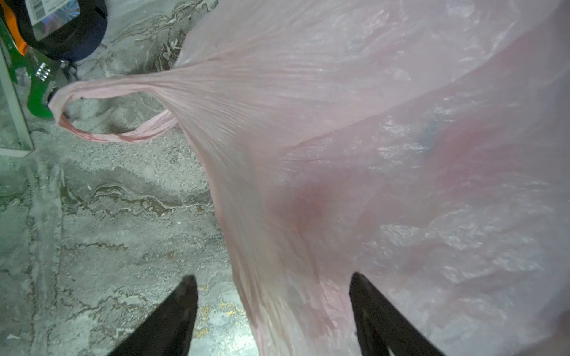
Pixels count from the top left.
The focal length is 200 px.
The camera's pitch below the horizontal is 84°.
